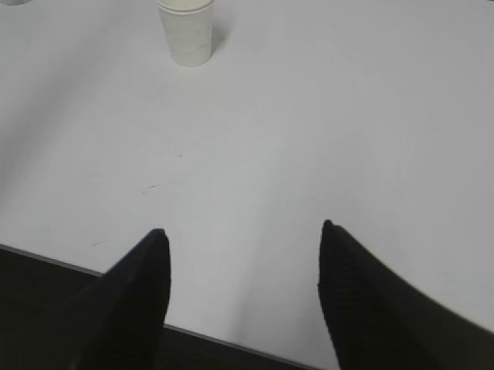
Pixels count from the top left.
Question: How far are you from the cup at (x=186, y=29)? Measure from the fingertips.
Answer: 37.6 cm

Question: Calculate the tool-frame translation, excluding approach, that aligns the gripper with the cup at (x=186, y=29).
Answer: left by 6.0 cm; up by 4.0 cm

